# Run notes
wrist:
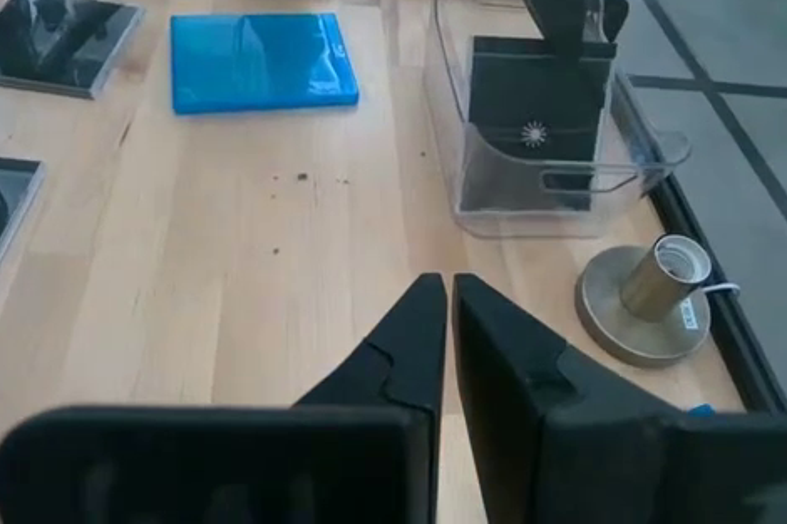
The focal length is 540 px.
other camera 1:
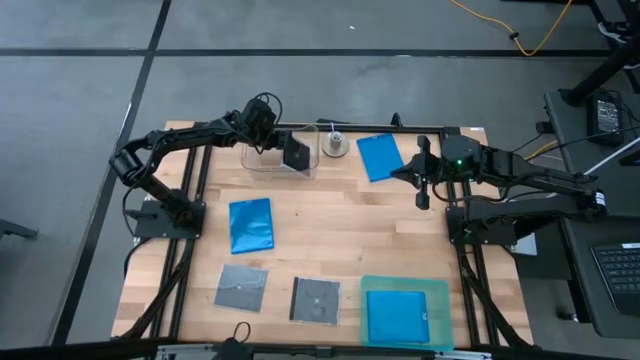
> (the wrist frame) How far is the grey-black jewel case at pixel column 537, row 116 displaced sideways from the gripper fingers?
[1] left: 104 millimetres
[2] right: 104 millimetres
2
